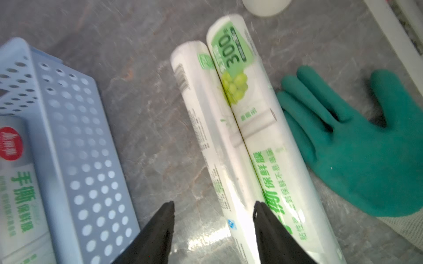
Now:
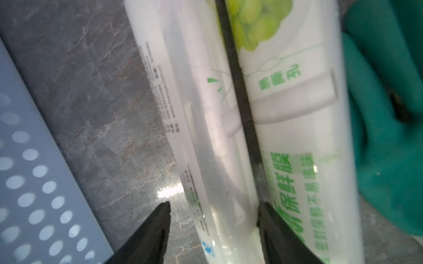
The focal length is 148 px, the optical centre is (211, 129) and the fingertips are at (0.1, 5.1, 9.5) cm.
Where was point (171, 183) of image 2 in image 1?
[196, 192]
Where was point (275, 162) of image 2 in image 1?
[256, 158]
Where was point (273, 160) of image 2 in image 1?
[255, 157]
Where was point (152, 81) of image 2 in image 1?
[195, 125]
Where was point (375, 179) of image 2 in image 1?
[331, 172]
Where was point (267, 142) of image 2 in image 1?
[250, 147]
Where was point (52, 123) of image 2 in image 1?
[121, 156]
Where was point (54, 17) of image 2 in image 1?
[134, 97]
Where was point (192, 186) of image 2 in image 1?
[218, 177]
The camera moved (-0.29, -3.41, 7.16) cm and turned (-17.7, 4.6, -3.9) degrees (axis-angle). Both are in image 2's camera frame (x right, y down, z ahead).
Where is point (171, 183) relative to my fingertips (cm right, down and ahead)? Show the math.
Match in image 1: (196, 192)
Lens distortion: small
With the camera's turn undone = (196, 192) rotated by (17.7, -4.6, 3.9) degrees = (183, 142)
Parallax in y = 142 − 183 = -41 px
Pixels from centre = 142 − 129 = 13 px
Depth = (focal length × move down − pixels from centre × move ahead) / parallax = (148 × (-3.41) − 13 × 7.16) / (-41) = (-504.68 − 93.08) / (-41) = -597.76 / (-41) = 14.6 cm
Right of the camera ≈ -4.0 cm
Down from the camera ≈ 5.0 cm
Offset = (right, down, depth) − fingertips = (-4.0, 5.0, 14.6) − (0.1, 5.1, 9.5) = (-4.1, -0.1, 5.1) cm
Between the fingers? no
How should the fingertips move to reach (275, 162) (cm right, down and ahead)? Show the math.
Match in image 1: (256, 158)
Lens distortion: small
With the camera's turn undone = (256, 158) rotated by (17.7, -4.6, 3.9) degrees = (242, 114)
Parallax in y = 114 − 162 = -48 px
Pixels from centre = 114 − 129 = -15 px
Depth = (focal length × move down − pixels from centre × move ahead) / parallax = (148 × (-3.41) − (-15) × 7.16) / (-48) = (-504.68 − (-107.4)) / (-48) = -397.28 / (-48) = 8.3 cm
Right of the camera = (x − centre x) × depth / focal length = (275 − 211) × 8.3 / 148 = 3.6 cm
Down from the camera = (y − centre y) × depth / focal length = (162 − 129) × 8.3 / 148 = 1.9 cm
Offset = (right, down, depth) − fingertips = (3.6, 1.9, 8.3) − (0.1, 5.1, 9.5) = (3.5, -3.2, -1.2) cm
Between the fingers? no
